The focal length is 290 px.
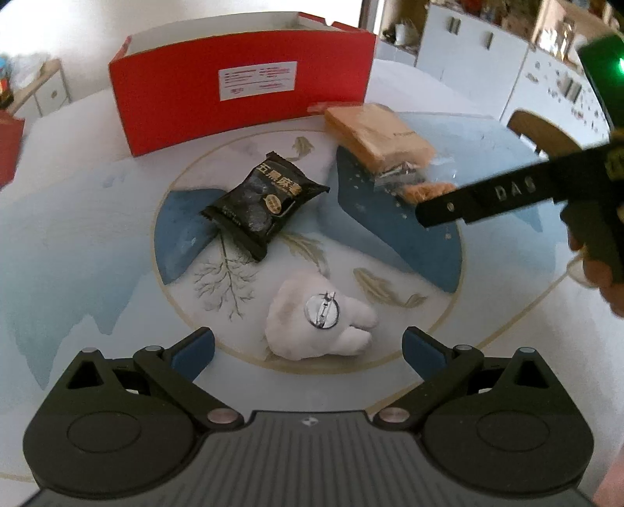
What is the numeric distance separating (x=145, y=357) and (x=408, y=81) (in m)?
0.57

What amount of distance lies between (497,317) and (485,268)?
0.04 meters

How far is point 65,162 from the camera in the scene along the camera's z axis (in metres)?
0.25

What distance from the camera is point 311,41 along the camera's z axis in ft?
0.75

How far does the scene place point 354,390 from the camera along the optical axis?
14.3 centimetres

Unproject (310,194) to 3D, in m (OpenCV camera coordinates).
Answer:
(0.002, -0.045, 0.199)

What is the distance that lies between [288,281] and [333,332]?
3.6cm

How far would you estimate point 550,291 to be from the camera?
0.19m

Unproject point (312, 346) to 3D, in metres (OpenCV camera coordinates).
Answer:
(0.003, 0.042, 0.137)

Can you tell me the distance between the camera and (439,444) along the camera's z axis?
0.150 ft

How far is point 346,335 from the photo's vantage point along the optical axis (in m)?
0.14

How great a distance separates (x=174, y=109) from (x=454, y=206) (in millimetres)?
252

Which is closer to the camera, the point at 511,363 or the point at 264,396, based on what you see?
the point at 511,363

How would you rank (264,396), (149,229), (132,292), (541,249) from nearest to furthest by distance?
(264,396) < (132,292) < (149,229) < (541,249)

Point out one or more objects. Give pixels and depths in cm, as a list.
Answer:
- bread packet (382, 144): 24.3 cm

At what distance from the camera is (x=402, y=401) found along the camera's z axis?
6.4 centimetres

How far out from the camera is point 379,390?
0.14 meters

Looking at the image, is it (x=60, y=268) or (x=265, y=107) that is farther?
(x=265, y=107)
